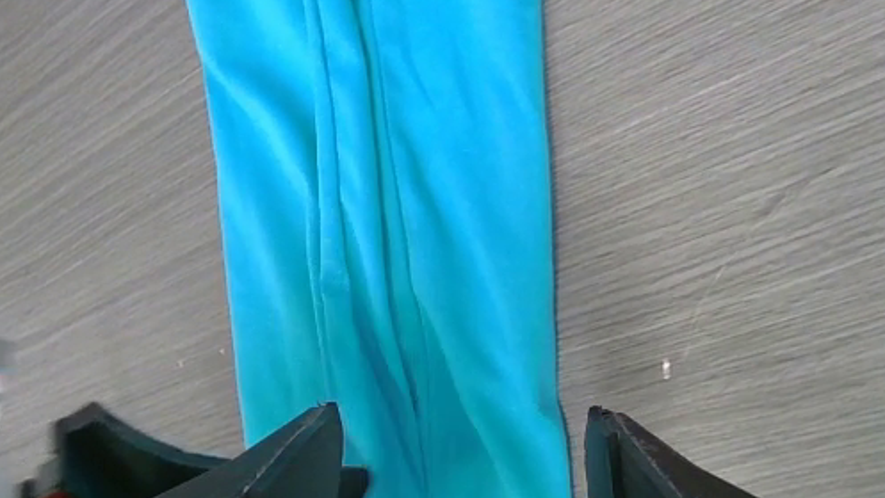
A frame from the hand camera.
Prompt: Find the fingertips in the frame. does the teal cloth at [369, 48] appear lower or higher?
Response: The teal cloth at [369, 48] is higher in the frame.

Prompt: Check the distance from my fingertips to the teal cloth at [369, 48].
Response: 26.2 cm from the fingertips.

